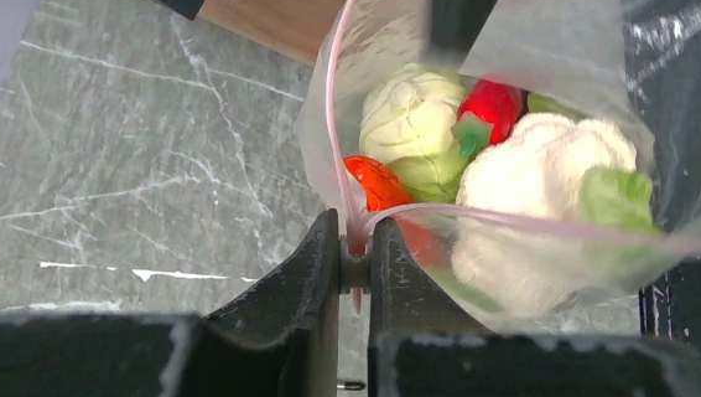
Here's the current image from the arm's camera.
distance from camera to the surface at x=326, y=237 (cm)?

12.2

How far back from the lens is the surface at x=97, y=195 (cm)?

55.8

what is distance between the surface at x=623, y=144 and the surface at x=400, y=349
Give it in cm.

24.3

From where the camera stands, is the surface at x=393, y=197 or the surface at x=259, y=388 closer?

surface at x=259, y=388

Could you check which is nearer to the camera, the surface at x=400, y=349 or the surface at x=623, y=144?

surface at x=400, y=349

the depth at the surface at x=185, y=68 (cm)?

58.5

